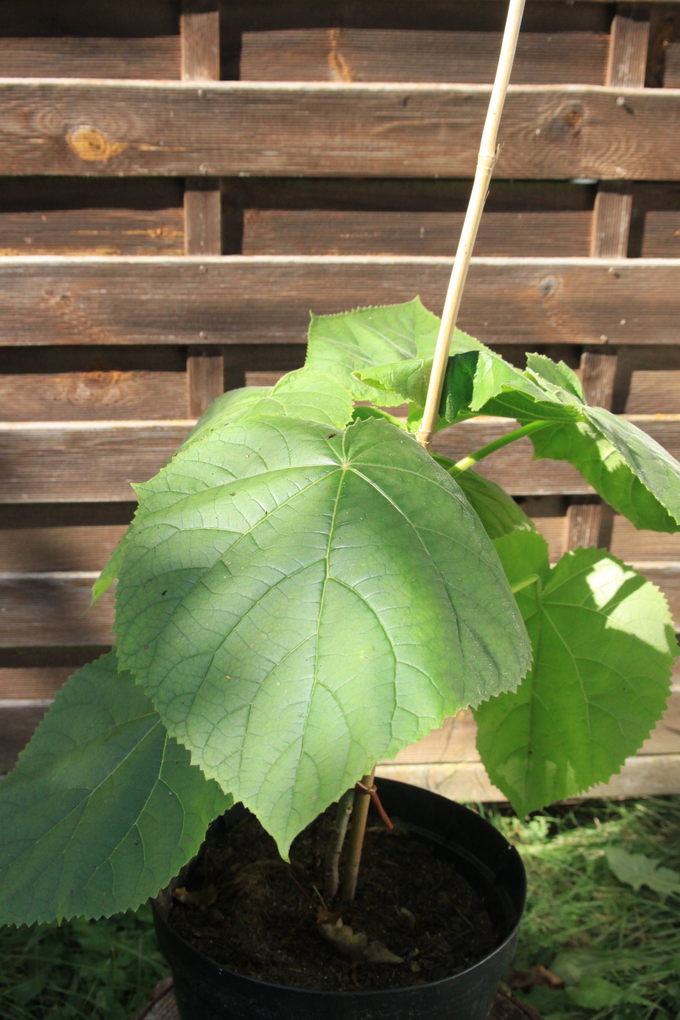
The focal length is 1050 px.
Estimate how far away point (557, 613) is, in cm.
78.9
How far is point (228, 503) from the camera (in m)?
0.58
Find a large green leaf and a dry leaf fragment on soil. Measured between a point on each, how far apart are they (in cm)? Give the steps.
Large green leaf: pixel (311, 607), depth ≈ 54.3 cm
Dry leaf fragment on soil: pixel (352, 939), depth ≈ 72.7 cm
Gap across the image ≈ 24.8 cm
Depth gap = 72.7 − 54.3 = 18.4 cm
Distance = √(gap across the image² + depth gap²) = √(24.8² + 18.4²) = 30.9 cm
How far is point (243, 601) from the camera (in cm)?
54.8
